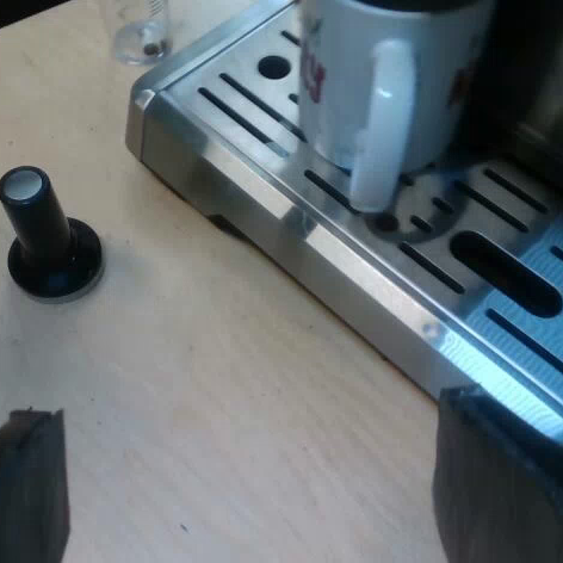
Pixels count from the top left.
Suppose the mug handle gets packed so it sits right over the black-knobbed tamper. In the photo, does the mug handle move right or left?

left

Measuring horizontal pixel position from the image's left edge, is the black-knobbed tamper farther from that edge than the white mug?

no

